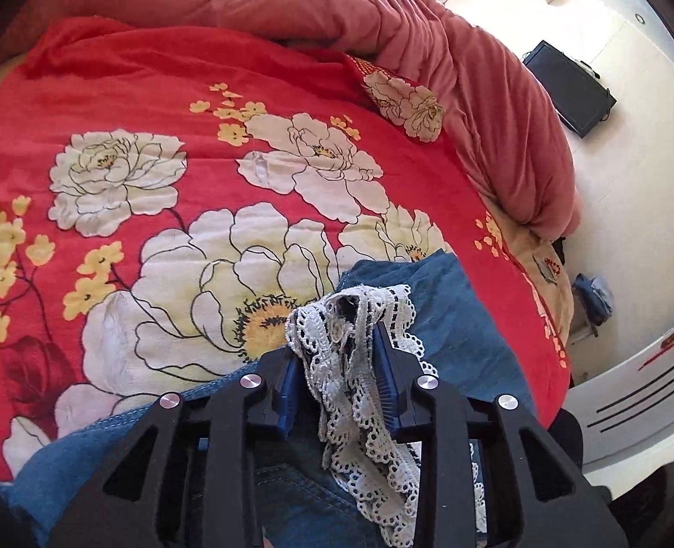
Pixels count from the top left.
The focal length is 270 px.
<question>Locate the pink quilt and estimate the distance from the camera (cm).</question>
<answer>column 469, row 96, 44 centimetres</answer>
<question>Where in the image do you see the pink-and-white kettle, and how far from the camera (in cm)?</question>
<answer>Not found</answer>
<question>Is the spot at column 200, row 189 nearer to the camera than the spot at column 496, row 170, or the other way round?</question>
<answer>spot at column 200, row 189</answer>
<question>Guess how far the spot at column 153, row 287 is from the lens. (Unit: cm) A rough figure will do. Number only.</question>
<answer>11</answer>
<question>Where along the depth axis is the red floral bedspread near column 161, row 118, counting from the camera in cm? A rough figure will do. Number only.</question>
<answer>17</answer>
